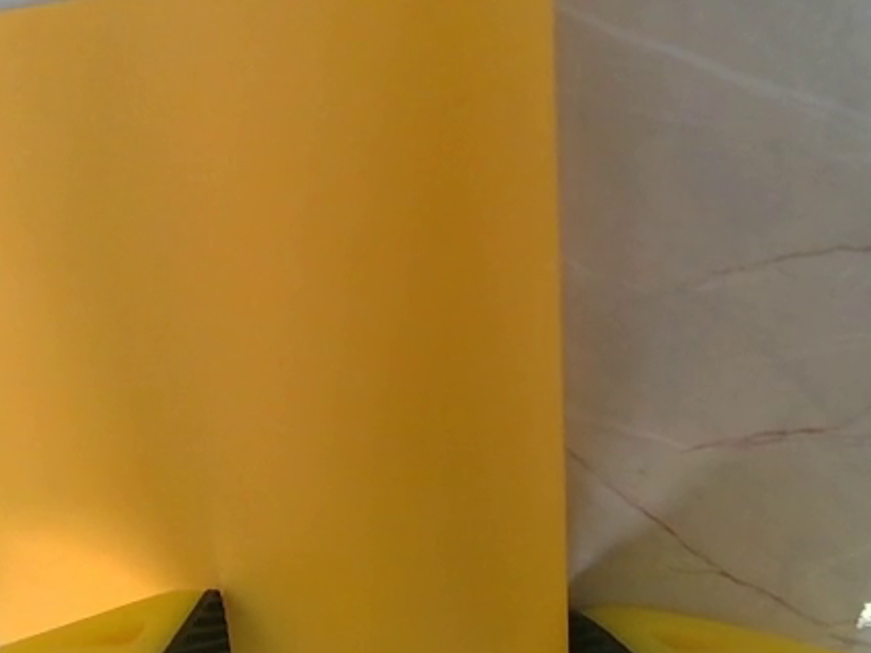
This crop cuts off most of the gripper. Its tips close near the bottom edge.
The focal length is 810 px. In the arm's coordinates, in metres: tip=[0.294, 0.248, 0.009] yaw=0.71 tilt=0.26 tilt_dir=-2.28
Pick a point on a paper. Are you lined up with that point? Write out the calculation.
Paper: at (258, 239)
Spot straight below the gripper: (404, 629)
Error right in the picture ≈ -0.013 m
Error up in the picture ≈ 0.047 m
Picture right, in the arm's axes = (cos(yaw), sin(yaw)) = (cos(0.71), sin(0.71)) = (0.758, 0.652)
Picture up, in the arm's axes = (-sin(yaw), cos(yaw)) = (-0.652, 0.758)
Move = error right × picture right + error up × picture up = -0.013 × (0.758, 0.652) + 0.047 × (-0.652, 0.758) = (-0.040, 0.027) m
New position = tip + move = (0.294, 0.248) + (-0.040, 0.027) = (0.254, 0.275) m
Distance to move = √((-0.040)² + 0.027²) = 0.048 m
Lined up (within 0.02 m)? 0.048 ≥ 0.02, so no
